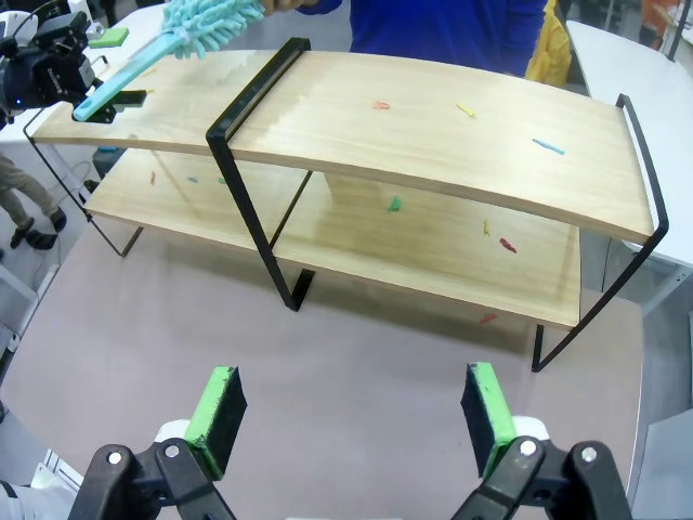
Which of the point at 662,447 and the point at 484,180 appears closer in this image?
the point at 484,180

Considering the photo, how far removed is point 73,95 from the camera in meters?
0.316

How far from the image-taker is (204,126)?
1.245 feet

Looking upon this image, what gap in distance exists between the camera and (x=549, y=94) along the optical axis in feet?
1.181

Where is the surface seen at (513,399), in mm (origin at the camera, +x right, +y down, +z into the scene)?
(245, 193, 520)

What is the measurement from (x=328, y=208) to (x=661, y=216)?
40.5 cm

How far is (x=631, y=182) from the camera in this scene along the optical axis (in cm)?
28.8

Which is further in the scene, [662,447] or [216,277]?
[662,447]

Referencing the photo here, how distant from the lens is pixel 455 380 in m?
0.547

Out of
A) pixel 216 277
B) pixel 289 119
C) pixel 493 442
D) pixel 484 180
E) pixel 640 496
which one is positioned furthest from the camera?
pixel 640 496

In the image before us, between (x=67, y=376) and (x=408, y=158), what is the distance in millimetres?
721

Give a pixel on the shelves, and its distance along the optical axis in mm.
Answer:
(455, 120), 341 mm

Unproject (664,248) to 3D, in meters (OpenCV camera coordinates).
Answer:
(0.648, -0.039, 0.613)

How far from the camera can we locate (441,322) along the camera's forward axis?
23.58 inches

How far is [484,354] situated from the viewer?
1.845ft

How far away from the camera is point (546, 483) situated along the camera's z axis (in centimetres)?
7.8

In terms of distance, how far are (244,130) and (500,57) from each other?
0.704 meters

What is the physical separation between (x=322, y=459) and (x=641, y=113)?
1.189 m
